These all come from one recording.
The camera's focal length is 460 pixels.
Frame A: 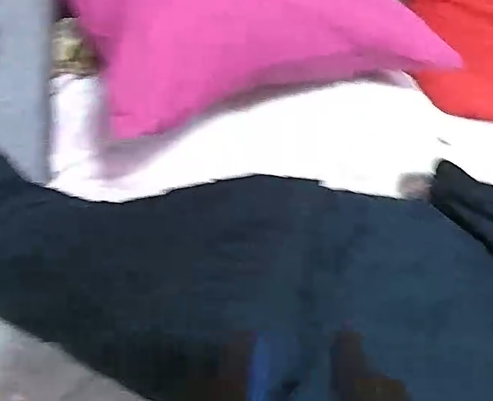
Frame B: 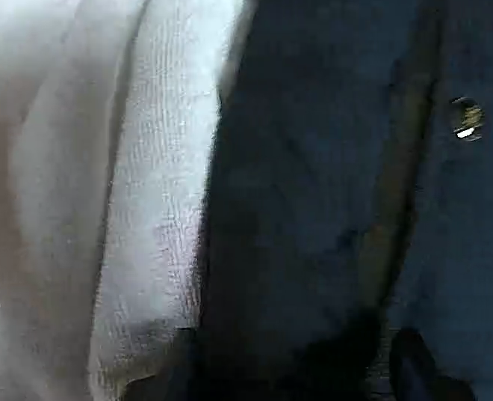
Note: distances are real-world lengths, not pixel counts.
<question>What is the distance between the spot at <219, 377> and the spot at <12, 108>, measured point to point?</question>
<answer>4.6 inches.</answer>
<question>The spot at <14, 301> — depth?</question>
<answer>5.4 inches.</answer>
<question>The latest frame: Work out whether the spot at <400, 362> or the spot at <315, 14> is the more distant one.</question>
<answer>The spot at <315, 14>.</answer>
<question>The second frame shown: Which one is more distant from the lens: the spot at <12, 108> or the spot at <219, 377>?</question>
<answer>The spot at <12, 108>.</answer>
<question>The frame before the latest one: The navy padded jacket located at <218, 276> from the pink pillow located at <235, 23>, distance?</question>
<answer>8.6 inches.</answer>
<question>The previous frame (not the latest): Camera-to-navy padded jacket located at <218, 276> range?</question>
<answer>9.3 inches.</answer>
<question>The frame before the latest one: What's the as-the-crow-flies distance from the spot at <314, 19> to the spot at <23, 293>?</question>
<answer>12.6 inches.</answer>
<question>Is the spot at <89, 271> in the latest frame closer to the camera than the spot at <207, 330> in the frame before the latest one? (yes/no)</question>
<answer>Yes.</answer>
